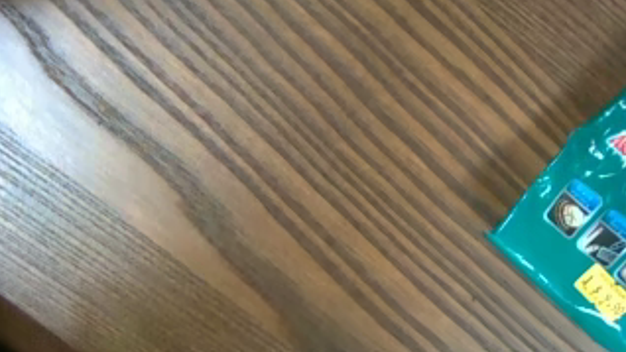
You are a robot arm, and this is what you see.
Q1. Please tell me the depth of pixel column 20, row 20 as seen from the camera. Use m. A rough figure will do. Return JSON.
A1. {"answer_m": 0.25}

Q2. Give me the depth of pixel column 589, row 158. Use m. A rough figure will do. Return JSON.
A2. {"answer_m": 0.23}

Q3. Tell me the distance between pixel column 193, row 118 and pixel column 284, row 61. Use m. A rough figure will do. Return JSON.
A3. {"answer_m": 0.04}

